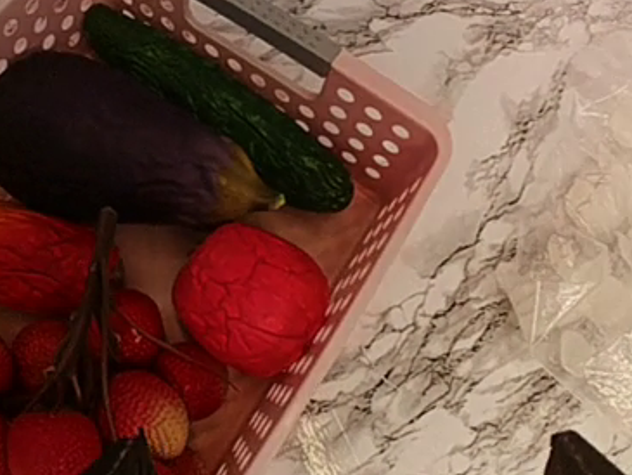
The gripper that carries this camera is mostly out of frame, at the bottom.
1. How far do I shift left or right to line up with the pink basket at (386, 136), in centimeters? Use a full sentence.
The left-right offset of the pink basket at (386, 136) with respect to the end effector is 1.9 centimeters right.
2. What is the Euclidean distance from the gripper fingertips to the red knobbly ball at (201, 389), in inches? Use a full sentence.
Measured from the fingertips, the red knobbly ball at (201, 389) is 6.4 inches away.
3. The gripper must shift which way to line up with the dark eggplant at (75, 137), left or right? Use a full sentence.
From the hand's current position, the dark eggplant at (75, 137) is to the left.
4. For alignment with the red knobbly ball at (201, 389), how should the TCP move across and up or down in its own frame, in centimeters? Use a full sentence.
The in-plane displacement from the gripper axis to the red knobbly ball at (201, 389) amounts to 6.2 centimeters left and 9.9 centimeters down.
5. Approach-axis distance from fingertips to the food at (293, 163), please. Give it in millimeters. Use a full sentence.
The forward distance from the fingertips along the gripper's pointing direction to the food at (293, 163) is 188 millimeters.
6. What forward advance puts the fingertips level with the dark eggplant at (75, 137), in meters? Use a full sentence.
Projected onto the approach axis, the distance from the fingertips to the dark eggplant at (75, 137) comes to 0.152 meters.
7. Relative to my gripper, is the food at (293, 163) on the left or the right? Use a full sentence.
To line up with the food at (293, 163), the gripper must shift left.
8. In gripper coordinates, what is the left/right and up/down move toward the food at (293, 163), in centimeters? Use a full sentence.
To line the gripper up with the food at (293, 163) in its own frame, it should move 2.4 centimeters left and 2.7 centimeters down.
